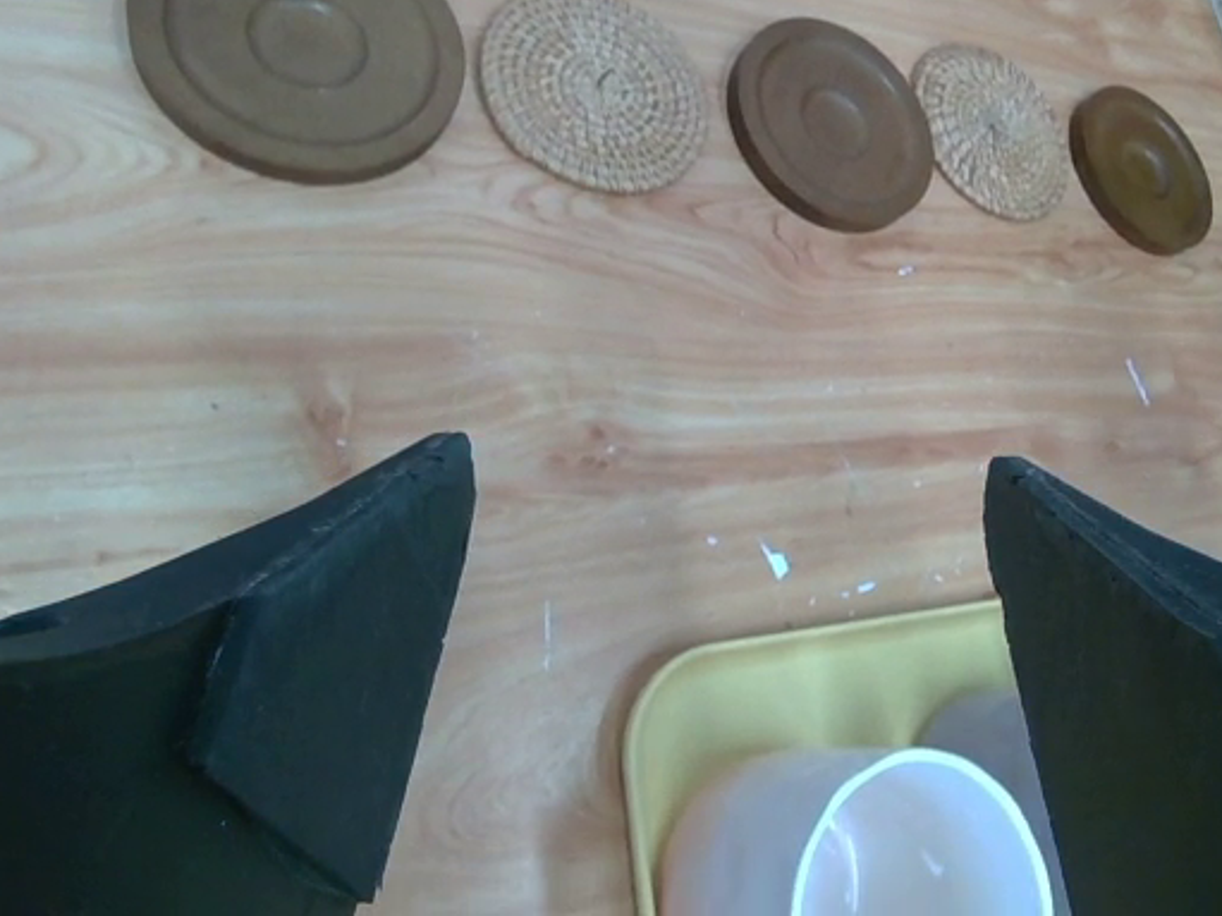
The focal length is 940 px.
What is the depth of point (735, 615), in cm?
34.2
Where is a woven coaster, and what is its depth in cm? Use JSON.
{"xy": [589, 84], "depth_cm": 38.4}
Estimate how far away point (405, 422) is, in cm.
30.9
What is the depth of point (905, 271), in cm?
44.3
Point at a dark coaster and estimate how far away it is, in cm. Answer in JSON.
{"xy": [297, 44], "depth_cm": 32.8}
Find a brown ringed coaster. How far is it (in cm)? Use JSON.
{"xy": [1137, 163], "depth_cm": 55.6}
